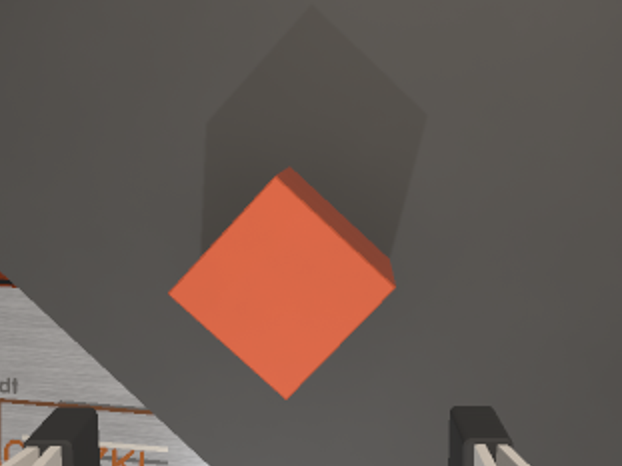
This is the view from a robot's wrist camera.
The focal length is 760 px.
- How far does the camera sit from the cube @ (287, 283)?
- 293 millimeters
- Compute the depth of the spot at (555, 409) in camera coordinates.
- 358 millimeters
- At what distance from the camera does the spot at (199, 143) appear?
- 351 millimeters
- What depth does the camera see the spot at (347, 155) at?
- 348 millimeters
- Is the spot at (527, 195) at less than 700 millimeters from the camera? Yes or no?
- yes
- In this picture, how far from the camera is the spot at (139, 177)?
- 355 millimeters
